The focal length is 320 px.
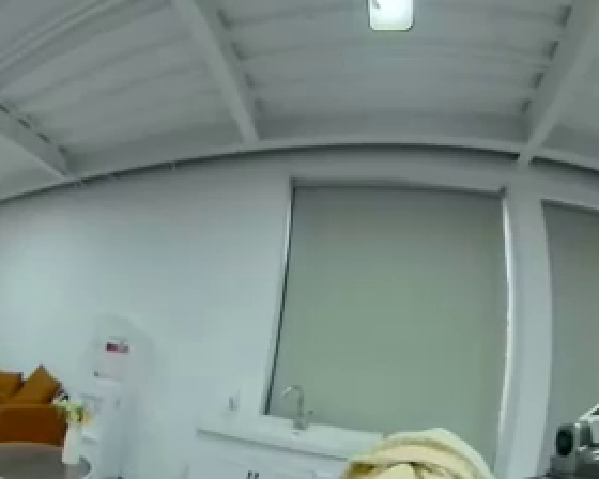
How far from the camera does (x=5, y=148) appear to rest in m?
2.41

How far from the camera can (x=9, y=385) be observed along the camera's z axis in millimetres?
1750

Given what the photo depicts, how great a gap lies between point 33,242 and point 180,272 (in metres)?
1.83

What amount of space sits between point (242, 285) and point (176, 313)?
52.2cm

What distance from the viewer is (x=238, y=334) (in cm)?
207.9

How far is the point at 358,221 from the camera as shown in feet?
8.10

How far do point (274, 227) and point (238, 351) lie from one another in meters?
0.92

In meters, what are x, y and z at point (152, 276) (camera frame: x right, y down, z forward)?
(-1.093, 0.249, 2.299)

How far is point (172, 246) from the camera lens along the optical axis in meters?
2.40

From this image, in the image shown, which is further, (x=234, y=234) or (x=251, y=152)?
(x=251, y=152)

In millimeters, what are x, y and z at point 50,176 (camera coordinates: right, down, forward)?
(-2402, -813, 2726)

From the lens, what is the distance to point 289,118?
2463 millimetres

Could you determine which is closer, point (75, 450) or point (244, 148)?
point (75, 450)

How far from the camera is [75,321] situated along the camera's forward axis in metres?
2.19

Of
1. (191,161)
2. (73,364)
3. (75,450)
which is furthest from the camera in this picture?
(191,161)

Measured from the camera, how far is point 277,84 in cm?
219.6

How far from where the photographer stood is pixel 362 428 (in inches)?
73.83

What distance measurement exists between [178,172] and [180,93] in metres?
0.70

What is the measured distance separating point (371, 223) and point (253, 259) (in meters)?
0.87

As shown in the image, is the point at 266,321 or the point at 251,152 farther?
the point at 251,152

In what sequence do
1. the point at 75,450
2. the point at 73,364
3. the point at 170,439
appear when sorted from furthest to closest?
1. the point at 73,364
2. the point at 170,439
3. the point at 75,450

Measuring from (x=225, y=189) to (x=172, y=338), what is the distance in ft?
4.04

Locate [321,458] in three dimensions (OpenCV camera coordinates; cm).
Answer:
(16.6, 96.8, 130.1)
